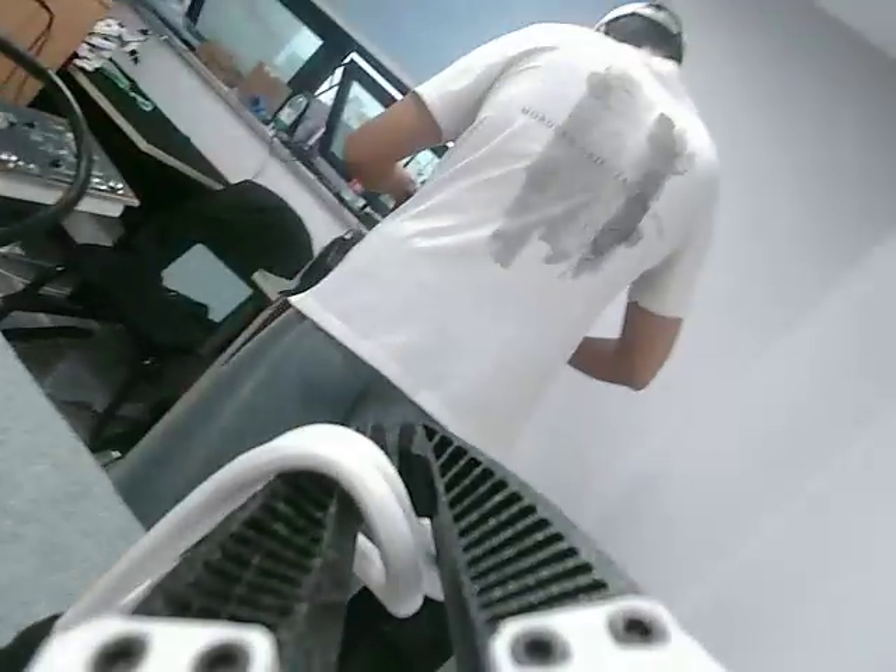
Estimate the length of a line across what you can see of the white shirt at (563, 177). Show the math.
True span: about 59.7 cm
Edge pixels: (428, 411), (638, 50)
Apparent span = sqrt((638 - 428)^2 + (411 - 50)^2) = 418 px
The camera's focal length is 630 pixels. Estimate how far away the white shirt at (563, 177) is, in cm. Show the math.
Depth = focal length * true span / apparent span = 630 * 59.7 / 418 = 90.0 cm
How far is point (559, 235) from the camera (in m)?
0.901
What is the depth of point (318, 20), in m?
1.821
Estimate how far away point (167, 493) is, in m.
0.942
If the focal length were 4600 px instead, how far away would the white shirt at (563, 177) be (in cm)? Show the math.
Depth = focal length * true span / apparent span = 4600 * 59.7 / 418 = 657.0 cm
